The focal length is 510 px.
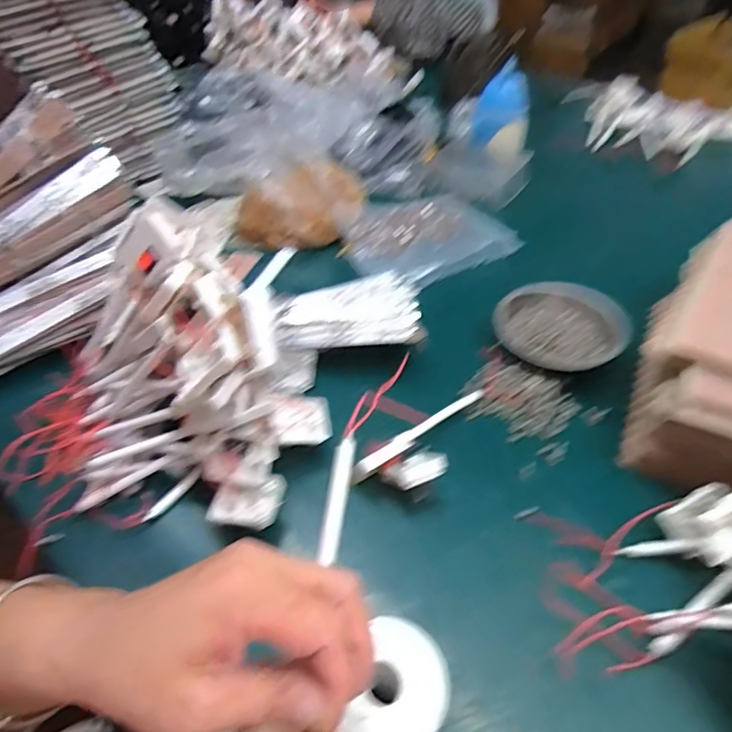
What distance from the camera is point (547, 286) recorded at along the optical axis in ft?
1.862

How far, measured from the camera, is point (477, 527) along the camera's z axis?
0.414 meters

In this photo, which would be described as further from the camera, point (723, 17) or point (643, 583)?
point (723, 17)

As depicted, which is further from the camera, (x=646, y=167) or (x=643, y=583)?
(x=646, y=167)

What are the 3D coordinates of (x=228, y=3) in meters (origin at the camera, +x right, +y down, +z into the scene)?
(-0.258, -0.679, 0.951)

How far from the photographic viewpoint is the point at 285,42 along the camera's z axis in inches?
39.01

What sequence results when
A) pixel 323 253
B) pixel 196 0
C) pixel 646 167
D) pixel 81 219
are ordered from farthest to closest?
pixel 196 0
pixel 646 167
pixel 323 253
pixel 81 219

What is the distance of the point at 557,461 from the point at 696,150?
712mm

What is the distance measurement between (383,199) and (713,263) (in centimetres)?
45.5

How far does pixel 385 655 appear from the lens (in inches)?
11.30

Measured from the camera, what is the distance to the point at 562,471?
447mm

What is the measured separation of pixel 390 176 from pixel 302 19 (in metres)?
0.494

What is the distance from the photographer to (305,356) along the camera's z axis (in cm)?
50.9

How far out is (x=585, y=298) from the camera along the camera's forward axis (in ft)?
1.874

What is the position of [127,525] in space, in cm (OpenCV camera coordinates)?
(-18.7, 12.5, 39.9)

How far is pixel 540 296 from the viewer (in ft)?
1.867

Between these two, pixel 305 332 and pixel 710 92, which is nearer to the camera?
pixel 305 332

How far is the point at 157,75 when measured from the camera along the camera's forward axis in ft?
2.550

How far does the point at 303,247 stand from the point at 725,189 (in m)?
0.674

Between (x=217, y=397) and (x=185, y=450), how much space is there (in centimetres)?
9.0

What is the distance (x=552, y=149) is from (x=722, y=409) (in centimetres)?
68.2

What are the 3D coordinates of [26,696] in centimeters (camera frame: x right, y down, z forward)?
(-14.9, 14.5, 22.3)

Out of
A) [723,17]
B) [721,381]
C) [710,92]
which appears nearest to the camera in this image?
[721,381]
